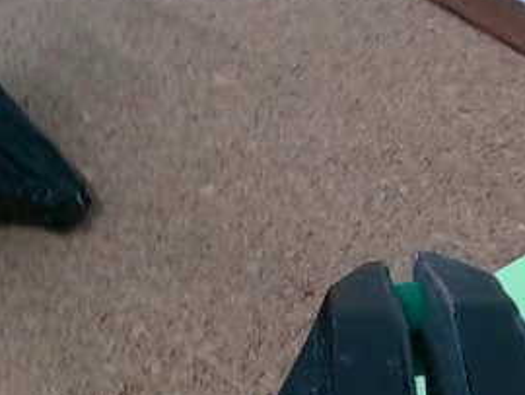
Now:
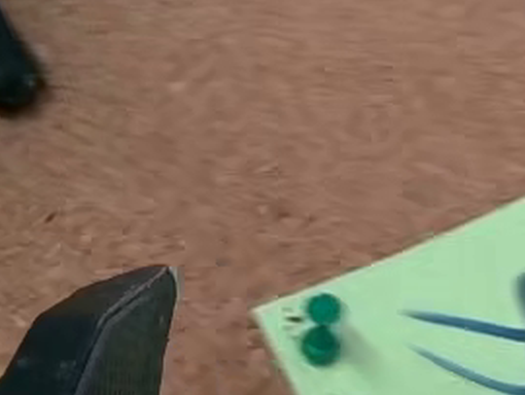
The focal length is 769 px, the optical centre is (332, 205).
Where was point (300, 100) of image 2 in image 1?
[317, 189]
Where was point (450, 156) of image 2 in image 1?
[457, 224]
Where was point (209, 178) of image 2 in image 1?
[240, 268]
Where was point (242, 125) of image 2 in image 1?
[266, 218]
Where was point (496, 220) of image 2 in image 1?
[504, 278]
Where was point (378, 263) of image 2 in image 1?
hidden
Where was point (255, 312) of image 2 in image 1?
hidden
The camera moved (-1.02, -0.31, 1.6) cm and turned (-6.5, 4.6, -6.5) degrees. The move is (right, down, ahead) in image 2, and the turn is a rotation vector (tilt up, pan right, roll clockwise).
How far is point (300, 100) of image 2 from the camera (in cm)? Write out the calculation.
Match in image 1: (317, 189)
Lens distortion: small
With the camera's turn undone = (317, 189) rotated by (6.5, -4.6, 6.5) degrees = (262, 96)
Shift in x = 262 - 300 = -38 px
Pixels from centre = 262 - 332 = -70 px
Depth = (focal length * move right - pixels from centre * move ahead) / shift = (769 * (-1.02) - (-70) * 1.6) / (-38) = (-784.38 - (-112)) / (-38) = -672.38 / (-38) = 17.7 cm
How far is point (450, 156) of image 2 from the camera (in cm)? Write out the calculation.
Match in image 1: (457, 224)
Lens distortion: small
With the camera's turn undone = (457, 224) rotated by (6.5, -4.6, 6.5) degrees = (397, 147)
Shift in x = 397 - 450 = -53 px
Pixels from centre = 397 - 332 = 65 px
Depth = (focal length * move right - pixels from centre * move ahead) / shift = (769 * (-1.02) - 65 * 1.6) / (-53) = (-784.38 - 104) / (-53) = -888.38 / (-53) = 16.8 cm
